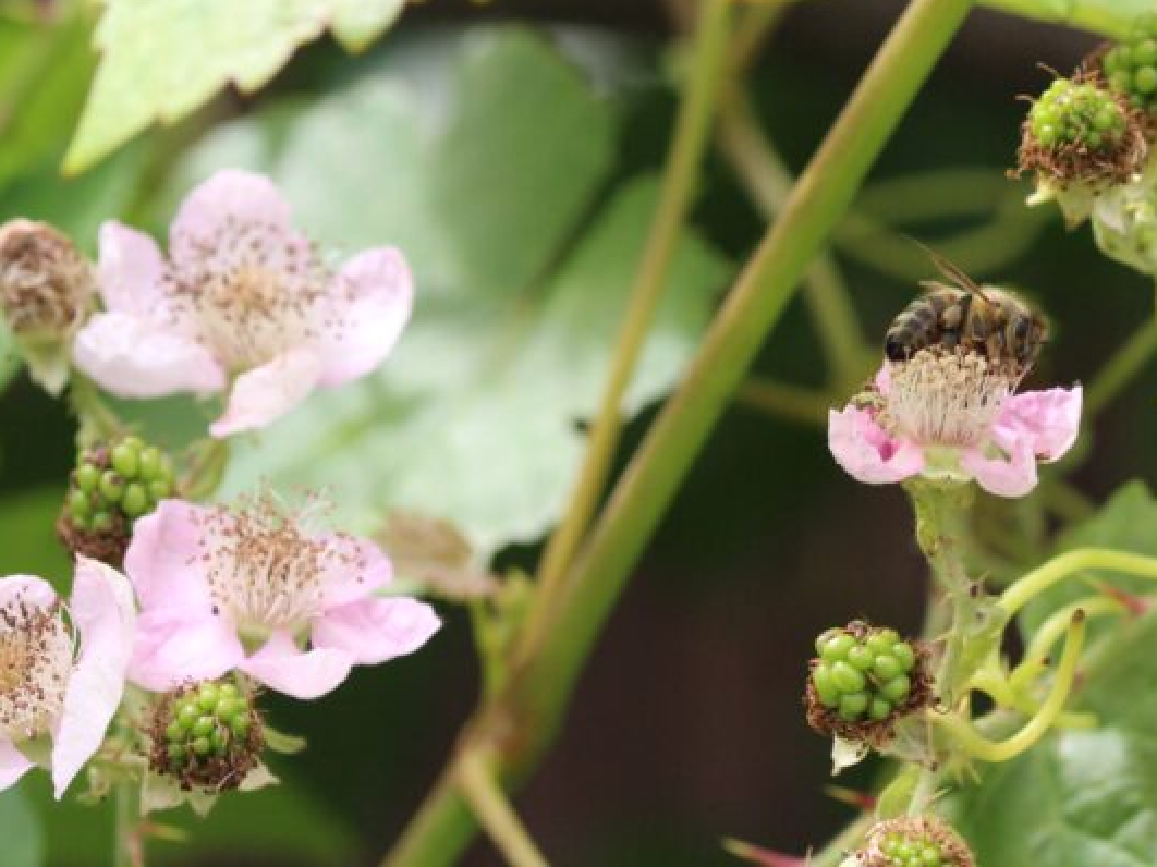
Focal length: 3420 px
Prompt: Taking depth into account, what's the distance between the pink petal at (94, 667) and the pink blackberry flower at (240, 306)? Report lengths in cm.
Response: 4.6

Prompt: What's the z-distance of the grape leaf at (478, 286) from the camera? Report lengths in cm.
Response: 40.3

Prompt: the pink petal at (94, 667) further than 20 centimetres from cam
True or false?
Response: true

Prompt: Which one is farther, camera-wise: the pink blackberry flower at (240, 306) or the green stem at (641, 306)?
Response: green stem

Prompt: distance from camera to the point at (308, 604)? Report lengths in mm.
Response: 261

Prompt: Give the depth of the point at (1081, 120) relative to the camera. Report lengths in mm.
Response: 251

